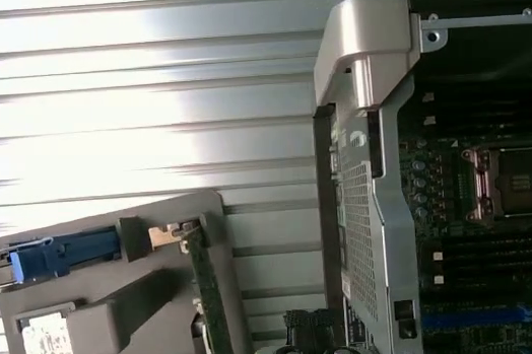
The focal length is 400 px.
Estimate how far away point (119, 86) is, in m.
0.371
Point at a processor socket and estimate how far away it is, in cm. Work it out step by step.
Location: (521, 177)
Edges: (514, 142), (522, 216)
Span in the image = sqrt((522 - 514)**2 + (216 - 142)**2) = 74 px
Real span ~ 6.7 cm
Depth = focal length * real span / span in the image = 400 * 6.7 / 74 = 36.2 cm
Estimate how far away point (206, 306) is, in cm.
29.1
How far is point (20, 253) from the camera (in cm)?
20.7
